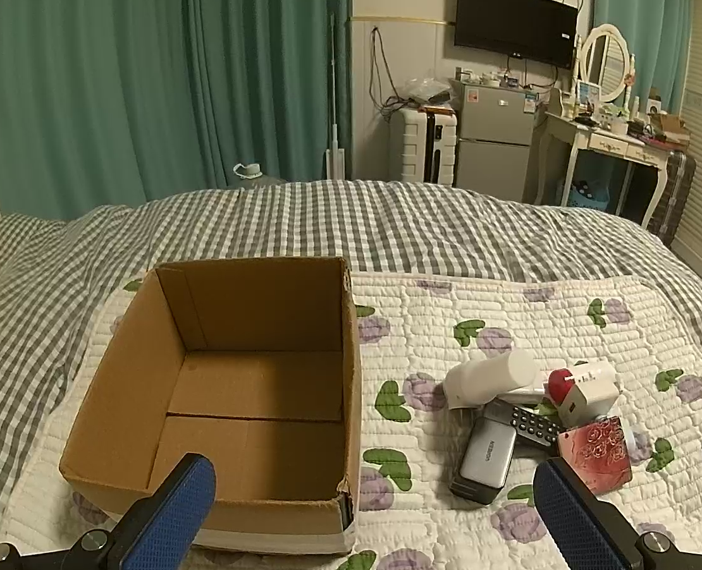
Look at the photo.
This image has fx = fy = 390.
Operator: which one is more distant the surface at (319, 160) or the white bottle located at (487, 380)
A) the white bottle located at (487, 380)
B) the surface at (319, 160)
Robot: B
Operator: whats closer to the camera the grey power bank located at (484, 453) or the surface at (69, 224)
A) the grey power bank located at (484, 453)
B) the surface at (69, 224)
Robot: A
Operator: For this image, determine the depth of the red rose-patterned card located at (595, 453).
A) 1.0 m
B) 0.1 m
C) 0.5 m
D) 0.3 m
Robot: D
Operator: What's the camera's distance to the open cardboard box located at (146, 415)?
A) 0.3 m
B) 0.2 m
Robot: A
Operator: Estimate the camera's range to the surface at (647, 211).
A) 3.6 m
B) 1.0 m
C) 1.9 m
D) 0.5 m
Robot: C
Operator: From the viewpoint of this shot, is the surface at (468, 76) under 1 m away?
A) Yes
B) No
Robot: B
